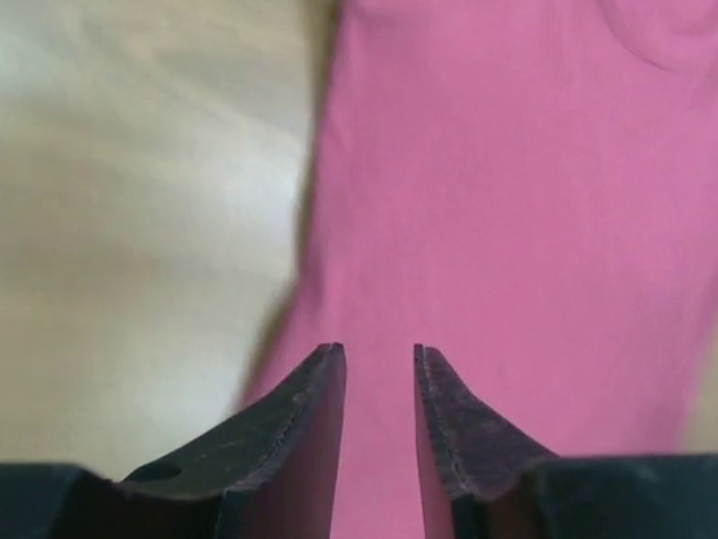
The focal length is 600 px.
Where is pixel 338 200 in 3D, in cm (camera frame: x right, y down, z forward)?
(-0.8, -2.9, 25.5)

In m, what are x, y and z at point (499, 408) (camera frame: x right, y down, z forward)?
(0.078, 0.077, 0.325)

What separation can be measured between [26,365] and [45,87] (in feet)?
0.304

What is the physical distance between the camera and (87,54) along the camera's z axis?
203mm

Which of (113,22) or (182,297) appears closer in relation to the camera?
(113,22)

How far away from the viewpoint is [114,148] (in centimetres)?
21.2

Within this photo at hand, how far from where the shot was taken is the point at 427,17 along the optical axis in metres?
0.259

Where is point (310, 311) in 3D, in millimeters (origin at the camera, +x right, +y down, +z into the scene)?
(-20, 18, 259)

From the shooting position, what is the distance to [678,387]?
0.410 metres

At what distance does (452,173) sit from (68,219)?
0.161 meters

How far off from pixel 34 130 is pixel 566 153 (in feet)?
0.793

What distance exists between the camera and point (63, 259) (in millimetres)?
211

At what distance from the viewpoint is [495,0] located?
27.4 cm

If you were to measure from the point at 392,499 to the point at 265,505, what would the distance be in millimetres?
248

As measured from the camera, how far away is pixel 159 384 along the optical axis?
23.4 centimetres

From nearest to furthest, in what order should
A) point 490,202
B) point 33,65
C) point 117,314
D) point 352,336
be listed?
1. point 33,65
2. point 117,314
3. point 352,336
4. point 490,202

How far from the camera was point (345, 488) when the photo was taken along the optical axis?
285 millimetres

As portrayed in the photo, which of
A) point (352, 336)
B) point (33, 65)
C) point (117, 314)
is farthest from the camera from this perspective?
point (352, 336)

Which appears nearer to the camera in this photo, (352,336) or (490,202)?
(352,336)

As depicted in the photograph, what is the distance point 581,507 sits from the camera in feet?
0.102

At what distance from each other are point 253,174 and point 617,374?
26.7 centimetres

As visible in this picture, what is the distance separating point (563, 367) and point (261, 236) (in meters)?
0.201

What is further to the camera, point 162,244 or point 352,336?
point 352,336
